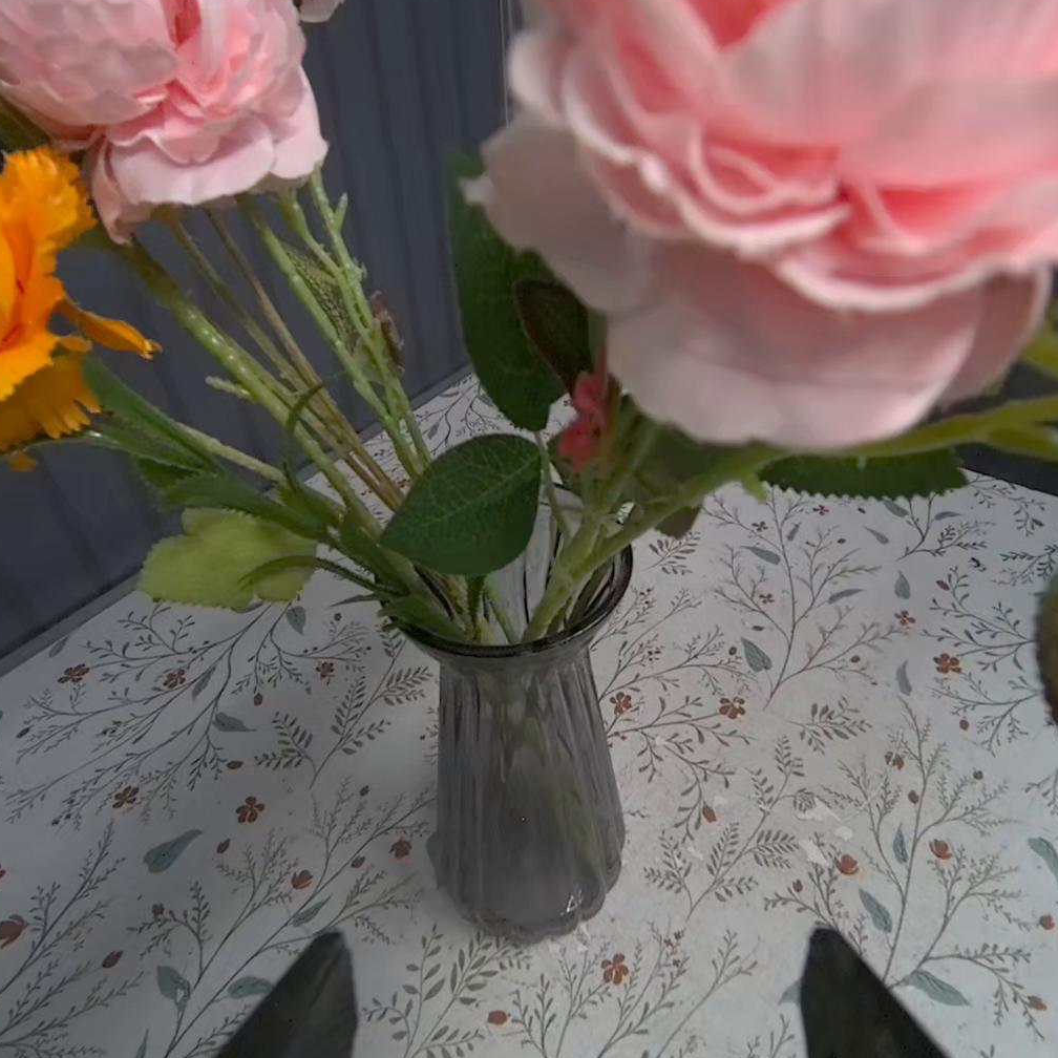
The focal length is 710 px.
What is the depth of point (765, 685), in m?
0.494
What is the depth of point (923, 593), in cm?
55.7
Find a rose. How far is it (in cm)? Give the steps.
Position in the image: (143, 46)
Endpoints: (10, 100), (292, 4)
Span in the image = sqrt((292 - 10)^2 + (100 - 4)^2) = 298 px
Actual span ≈ 6.3 cm
Distance from the camera = focal length * actual span / span in the image = 710 * 6.3 / 298 = 15.0 cm
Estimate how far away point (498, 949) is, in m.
0.372
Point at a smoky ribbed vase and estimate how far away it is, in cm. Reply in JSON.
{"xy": [527, 803], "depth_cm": 31.0}
